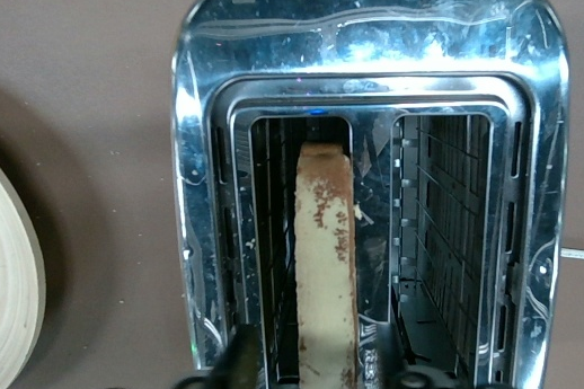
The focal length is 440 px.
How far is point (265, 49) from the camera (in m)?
0.150
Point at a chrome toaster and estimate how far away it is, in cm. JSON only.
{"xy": [423, 61], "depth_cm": 15.3}
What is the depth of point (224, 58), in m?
0.151
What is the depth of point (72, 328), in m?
0.370
